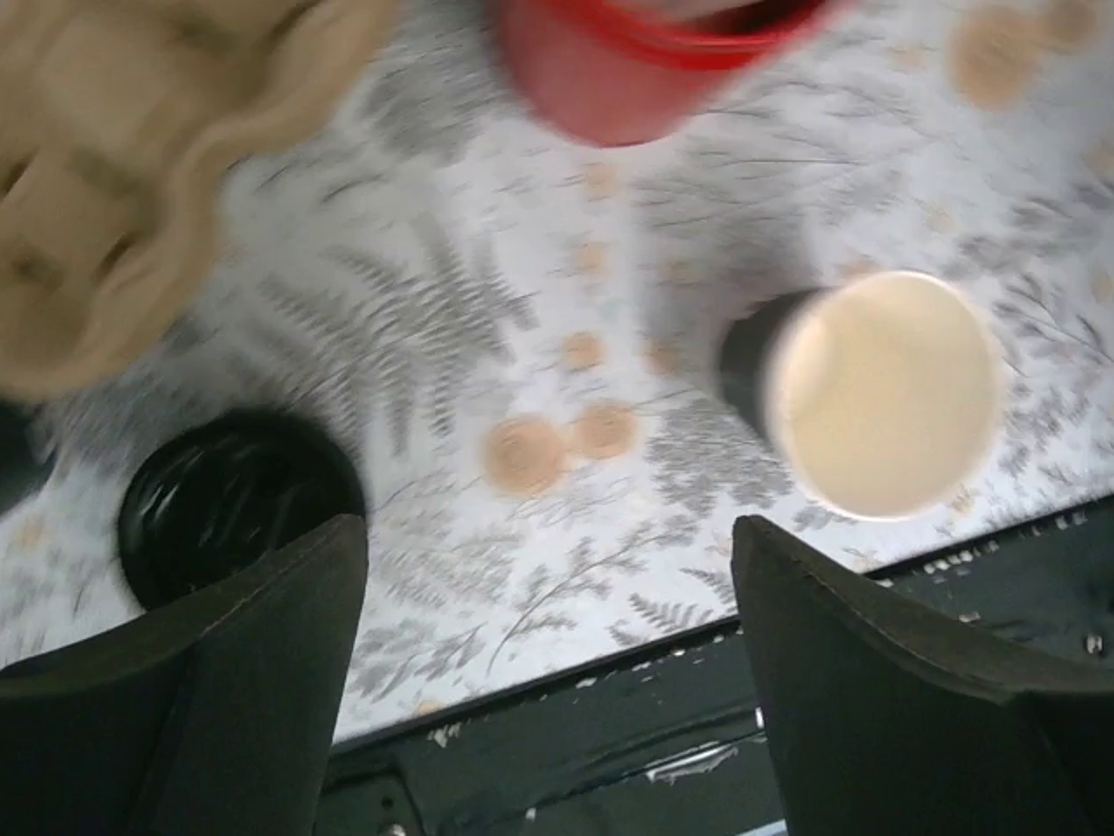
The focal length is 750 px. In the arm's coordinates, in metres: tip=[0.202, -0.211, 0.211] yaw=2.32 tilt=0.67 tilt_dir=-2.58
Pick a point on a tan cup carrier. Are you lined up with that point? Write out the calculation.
Tan cup carrier: at (49, 159)
Where the gripper would land if it went straight down: (493, 373)
Offset right in the image ≈ -0.164 m
Offset up in the image ≈ 0.087 m
Image right, in the arm's axes = (cos(yaw), sin(yaw)) = (cos(2.32), sin(2.32)) = (-0.681, 0.732)
Image up, in the arm's axes = (-sin(yaw), cos(yaw)) = (-0.732, -0.681)
Move = offset right × image right + offset up × image up = -0.164 × (-0.681, 0.732) + 0.087 × (-0.732, -0.681) = (0.048, -0.179) m
New position = tip + move = (0.202, -0.211) + (0.048, -0.179) = (0.250, -0.390) m
Length of the move = √(0.048² + (-0.179)²) = 0.185 m
Lined up (within 0.02 m)? 0.185 ≥ 0.02, so no
